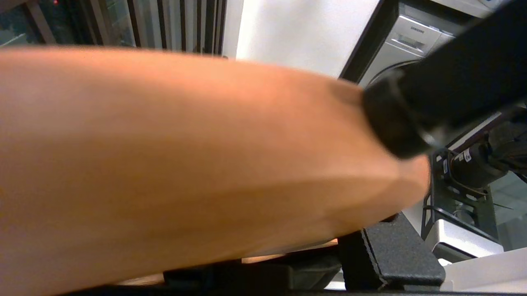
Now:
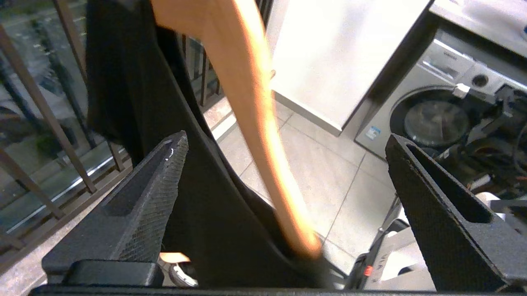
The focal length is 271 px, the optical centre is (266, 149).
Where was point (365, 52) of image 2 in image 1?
[329, 37]
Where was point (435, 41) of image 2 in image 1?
[401, 16]
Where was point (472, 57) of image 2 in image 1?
[439, 28]
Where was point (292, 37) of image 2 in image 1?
[249, 32]
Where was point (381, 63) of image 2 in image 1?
[347, 46]
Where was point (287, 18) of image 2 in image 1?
[240, 13]
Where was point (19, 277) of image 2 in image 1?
out of view
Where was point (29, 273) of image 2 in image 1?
out of view
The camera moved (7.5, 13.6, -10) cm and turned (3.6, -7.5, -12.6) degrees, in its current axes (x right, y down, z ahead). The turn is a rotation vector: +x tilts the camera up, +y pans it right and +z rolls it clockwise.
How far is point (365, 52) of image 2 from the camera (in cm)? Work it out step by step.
In image 1: (329, 37)
Lens distortion: small
Without the rotation = (329, 37) rotated by (-3.6, 7.5, 12.6) degrees = (388, 72)
Disparity in x = 388 - 365 = 23 px
Pixels from centre = 388 - 266 = 122 px
Depth = (focal length * move right - pixels from centre * move ahead) / disparity = (271 * 7.5 - 122 * (-10)) / 23 = (2032.5 - (-1220)) / 23 = 3252.5 / 23 = 141.4 cm
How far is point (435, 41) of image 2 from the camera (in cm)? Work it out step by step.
In image 1: (401, 16)
Lens distortion: small
Without the rotation = (401, 16) rotated by (-3.6, 7.5, 12.6) degrees = (470, 64)
Disparity in x = 470 - 435 = 35 px
Pixels from centre = 470 - 266 = 204 px
Depth = (focal length * move right - pixels from centre * move ahead) / disparity = (271 * 7.5 - 204 * (-10)) / 35 = (2032.5 - (-2040)) / 35 = 4072.5 / 35 = 116.4 cm
